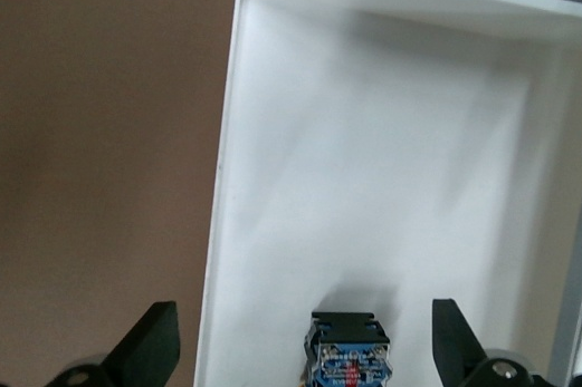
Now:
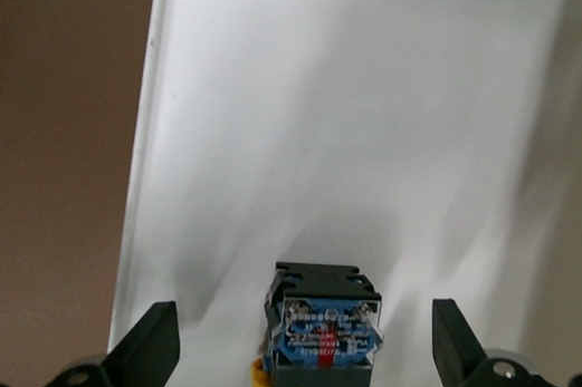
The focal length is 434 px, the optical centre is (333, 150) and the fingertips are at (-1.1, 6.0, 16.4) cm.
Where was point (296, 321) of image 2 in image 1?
[328, 360]
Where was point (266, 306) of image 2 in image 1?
[305, 345]
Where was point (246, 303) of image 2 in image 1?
[290, 344]
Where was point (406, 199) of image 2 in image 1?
[407, 262]
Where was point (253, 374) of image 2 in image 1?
out of view
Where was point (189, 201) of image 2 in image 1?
[247, 271]
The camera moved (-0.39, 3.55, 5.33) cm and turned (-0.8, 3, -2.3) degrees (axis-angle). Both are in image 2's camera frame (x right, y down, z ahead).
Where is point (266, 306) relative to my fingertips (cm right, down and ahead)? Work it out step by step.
In image 1: (305, 345)
Lens distortion: small, but the shift is too small to rely on once the turn is undone
Estimated depth ≈ 15.4 cm
Right of the camera = (x - centre x) × depth / focal length = (266 - 333) × 15.4 / 434 = -2.4 cm
Down from the camera = (y - centre y) × depth / focal length = (306 - 150) × 15.4 / 434 = 5.5 cm
Offset = (right, down, depth) - fingertips = (-2.4, 5.5, 15.4) - (-1.1, 6.0, 16.4) = (-1.3, -0.5, -1.0) cm
Would the fingertips close on that exact spot? yes
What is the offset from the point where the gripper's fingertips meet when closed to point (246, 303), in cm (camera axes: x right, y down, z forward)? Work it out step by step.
In image 1: (290, 344)
Lens distortion: small
Corrected for the turn = (290, 344) rotated by (0.8, -3, 2.3) degrees = (260, 336)
Parallax in y = 336 - 303 = 33 px
Pixels from centre = 336 - 150 = 186 px
Depth = (focal length × move down - pixels from centre × move ahead) / parallax = (434 × 3.55 - 186 × 5.33) / 33 = (1540.7 - 991.38) / 33 = 549.32 / 33 = 16.6 cm
Right of the camera = (x - centre x) × depth / focal length = (246 - 333) × 16.6 / 434 = -3.3 cm
Down from the camera = (y - centre y) × depth / focal length = (303 - 150) × 16.6 / 434 = 5.9 cm
Offset = (right, down, depth) - fingertips = (-3.3, 5.9, 16.6) - (-1.1, 6.0, 16.4) = (-2.2, -0.1, 0.2) cm
Would the fingertips close on that exact spot? maybe
